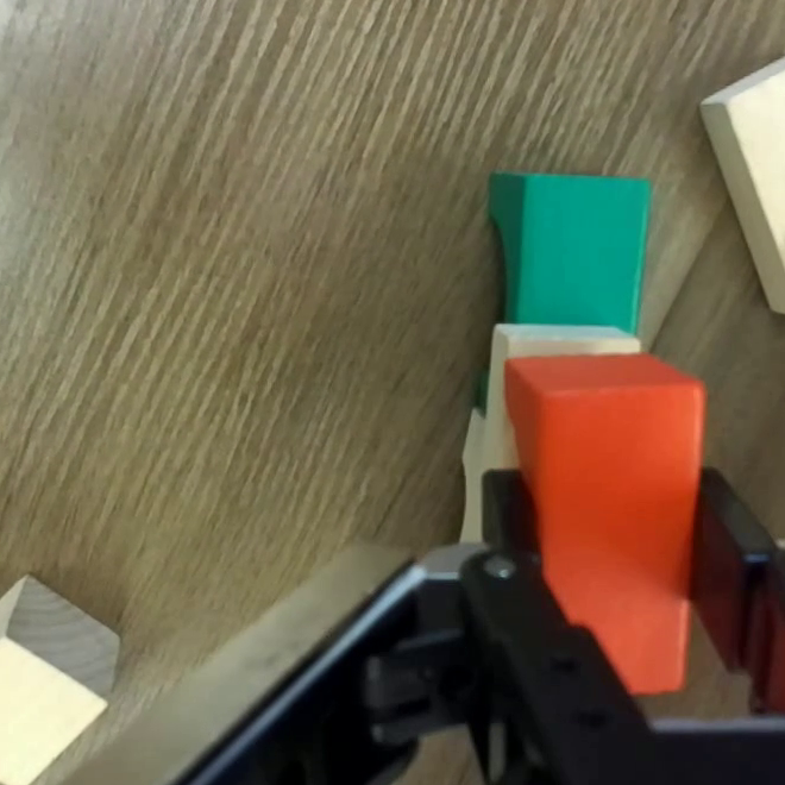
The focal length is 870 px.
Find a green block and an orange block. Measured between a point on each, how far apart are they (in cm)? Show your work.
Green block: pixel (573, 218), depth ~ 19.0 cm
Orange block: pixel (604, 412), depth ~ 15.2 cm
Offset across the image ~ 4.3 cm
Depth offset = 19.0 - 15.2 = 3.8 cm
Total distance = sqrt(offset across the image**2 + depth offset**2) = sqrt(4.3**2 + 3.8**2) = 5.7 cm
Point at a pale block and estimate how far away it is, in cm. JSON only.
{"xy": [774, 117], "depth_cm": 21.0}
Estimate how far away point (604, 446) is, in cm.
15.4
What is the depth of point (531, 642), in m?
0.10
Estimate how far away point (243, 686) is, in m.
0.10
